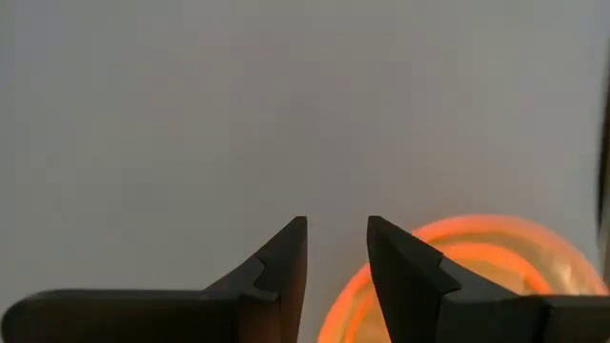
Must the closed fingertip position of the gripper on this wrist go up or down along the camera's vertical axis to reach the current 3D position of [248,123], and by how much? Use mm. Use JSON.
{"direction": "up", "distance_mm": 42}

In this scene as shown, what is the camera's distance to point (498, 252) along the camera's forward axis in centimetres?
17.9

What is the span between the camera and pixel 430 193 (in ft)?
0.538

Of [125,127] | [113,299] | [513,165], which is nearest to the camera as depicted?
[113,299]

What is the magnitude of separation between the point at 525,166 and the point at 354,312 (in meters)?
0.128

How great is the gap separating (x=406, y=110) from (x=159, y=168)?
4.70 inches

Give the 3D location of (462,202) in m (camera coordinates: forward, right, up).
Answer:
(0.169, 0.085, -0.015)

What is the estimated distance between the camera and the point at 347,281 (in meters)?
0.161

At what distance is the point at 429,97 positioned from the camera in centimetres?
15.6

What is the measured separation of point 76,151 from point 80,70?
3.3 centimetres

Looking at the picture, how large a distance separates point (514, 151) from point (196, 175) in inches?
6.68

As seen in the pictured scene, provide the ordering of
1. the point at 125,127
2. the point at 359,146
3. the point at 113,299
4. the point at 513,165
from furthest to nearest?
the point at 513,165
the point at 359,146
the point at 125,127
the point at 113,299

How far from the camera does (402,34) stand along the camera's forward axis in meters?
0.148

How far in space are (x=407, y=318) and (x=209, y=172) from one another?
101mm

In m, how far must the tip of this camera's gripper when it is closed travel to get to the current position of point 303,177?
0.044

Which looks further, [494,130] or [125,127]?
[494,130]

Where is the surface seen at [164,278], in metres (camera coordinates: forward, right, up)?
(0.140, -0.066, -0.048)

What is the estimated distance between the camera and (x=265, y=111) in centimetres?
14.0

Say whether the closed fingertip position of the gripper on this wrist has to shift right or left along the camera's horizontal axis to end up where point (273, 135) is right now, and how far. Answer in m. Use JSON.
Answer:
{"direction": "left", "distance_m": 0.026}

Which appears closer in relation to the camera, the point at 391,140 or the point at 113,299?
the point at 113,299

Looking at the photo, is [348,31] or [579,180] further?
[579,180]

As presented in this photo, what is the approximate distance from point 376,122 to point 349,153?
2.0 cm

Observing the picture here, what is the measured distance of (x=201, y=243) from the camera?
14.2 cm

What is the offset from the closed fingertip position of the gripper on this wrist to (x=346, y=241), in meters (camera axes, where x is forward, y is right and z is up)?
(0.048, 0.010, -0.015)

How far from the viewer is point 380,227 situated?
0.310 ft

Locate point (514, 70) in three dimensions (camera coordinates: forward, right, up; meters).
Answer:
(0.164, 0.111, 0.056)

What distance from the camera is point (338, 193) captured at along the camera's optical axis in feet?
0.502
